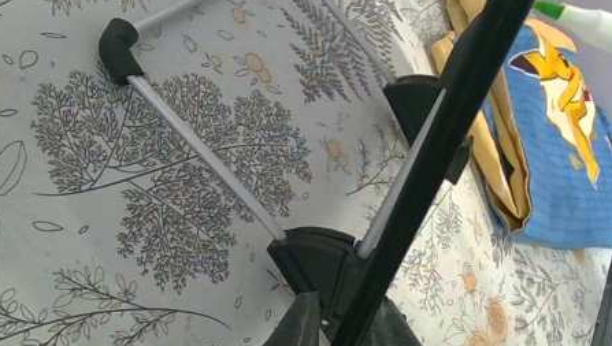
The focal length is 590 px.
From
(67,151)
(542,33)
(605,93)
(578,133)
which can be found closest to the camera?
(67,151)

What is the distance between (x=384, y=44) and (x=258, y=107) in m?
0.148

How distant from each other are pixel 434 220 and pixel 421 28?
0.164 meters

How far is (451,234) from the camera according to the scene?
0.371 m

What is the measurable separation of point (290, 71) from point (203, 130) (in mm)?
77

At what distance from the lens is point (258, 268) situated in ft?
0.790

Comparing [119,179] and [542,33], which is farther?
[542,33]

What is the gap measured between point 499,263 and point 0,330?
13.02 inches

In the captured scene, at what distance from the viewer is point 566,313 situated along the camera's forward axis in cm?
47.1

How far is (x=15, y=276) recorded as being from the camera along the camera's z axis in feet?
0.570

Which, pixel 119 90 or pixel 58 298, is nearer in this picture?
pixel 58 298

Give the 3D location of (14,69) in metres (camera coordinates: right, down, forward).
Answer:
(-0.092, -0.032, 0.199)

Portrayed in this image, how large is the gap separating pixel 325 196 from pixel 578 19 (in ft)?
0.555

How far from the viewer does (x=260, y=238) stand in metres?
0.249

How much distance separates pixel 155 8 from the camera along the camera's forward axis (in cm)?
25.5

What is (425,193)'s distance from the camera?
0.307 feet

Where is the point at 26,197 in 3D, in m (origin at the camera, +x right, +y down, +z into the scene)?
(-0.084, 0.008, 0.185)

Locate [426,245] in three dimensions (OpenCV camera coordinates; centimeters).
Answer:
(7.2, 4.3, 34.4)

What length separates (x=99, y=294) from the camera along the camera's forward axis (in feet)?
0.619

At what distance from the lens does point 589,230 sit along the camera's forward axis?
56.1cm

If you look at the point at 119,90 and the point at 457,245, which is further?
the point at 457,245

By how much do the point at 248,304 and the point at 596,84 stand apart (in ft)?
2.314

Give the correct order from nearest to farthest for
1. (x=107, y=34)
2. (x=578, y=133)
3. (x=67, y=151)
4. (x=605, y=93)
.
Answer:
(x=67, y=151), (x=107, y=34), (x=578, y=133), (x=605, y=93)
